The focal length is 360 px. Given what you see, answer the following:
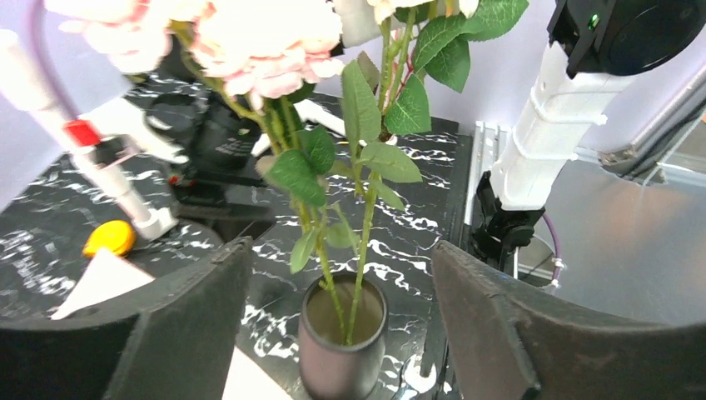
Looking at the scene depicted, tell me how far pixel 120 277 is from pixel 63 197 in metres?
0.231

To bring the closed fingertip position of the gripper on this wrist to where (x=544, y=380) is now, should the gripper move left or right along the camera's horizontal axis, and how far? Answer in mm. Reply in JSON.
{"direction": "right", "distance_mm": 40}

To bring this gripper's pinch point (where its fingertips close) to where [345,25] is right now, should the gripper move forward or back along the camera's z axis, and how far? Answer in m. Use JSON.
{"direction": "forward", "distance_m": 0.094}

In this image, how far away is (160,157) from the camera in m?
0.298

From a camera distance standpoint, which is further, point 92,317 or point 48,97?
point 48,97

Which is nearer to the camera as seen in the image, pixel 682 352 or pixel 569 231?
pixel 682 352

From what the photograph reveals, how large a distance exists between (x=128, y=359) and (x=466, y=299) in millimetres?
90

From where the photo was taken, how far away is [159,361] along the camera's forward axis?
0.078 metres

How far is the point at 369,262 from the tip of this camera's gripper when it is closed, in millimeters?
409

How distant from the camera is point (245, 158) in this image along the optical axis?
33.2cm

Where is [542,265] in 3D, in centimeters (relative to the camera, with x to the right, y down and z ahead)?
(30.5, 9.6, 55.6)

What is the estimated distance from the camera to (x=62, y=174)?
63.3cm

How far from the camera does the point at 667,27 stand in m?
0.235

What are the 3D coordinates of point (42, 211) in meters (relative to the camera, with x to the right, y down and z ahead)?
(-0.500, 0.013, 0.585)

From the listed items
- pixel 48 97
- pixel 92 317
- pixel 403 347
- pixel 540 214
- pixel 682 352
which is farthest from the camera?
pixel 403 347

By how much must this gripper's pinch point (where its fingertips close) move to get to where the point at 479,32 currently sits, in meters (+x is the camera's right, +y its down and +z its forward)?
(0.075, -0.110, 0.045)

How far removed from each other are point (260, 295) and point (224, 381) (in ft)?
1.337

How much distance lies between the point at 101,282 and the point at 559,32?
0.609 m

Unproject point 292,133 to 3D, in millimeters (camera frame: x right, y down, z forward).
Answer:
(-32, -41, 212)

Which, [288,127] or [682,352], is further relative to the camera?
[288,127]

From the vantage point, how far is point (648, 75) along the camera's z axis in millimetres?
567

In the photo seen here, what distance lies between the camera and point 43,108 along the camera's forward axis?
13.34 inches

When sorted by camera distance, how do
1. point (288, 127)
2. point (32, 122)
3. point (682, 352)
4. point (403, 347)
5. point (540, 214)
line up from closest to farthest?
point (682, 352) → point (288, 127) → point (540, 214) → point (403, 347) → point (32, 122)

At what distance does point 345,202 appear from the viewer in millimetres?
616

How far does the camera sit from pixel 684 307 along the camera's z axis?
1.714 feet

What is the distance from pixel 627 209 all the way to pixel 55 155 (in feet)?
3.404

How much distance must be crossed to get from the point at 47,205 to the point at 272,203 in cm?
37.4
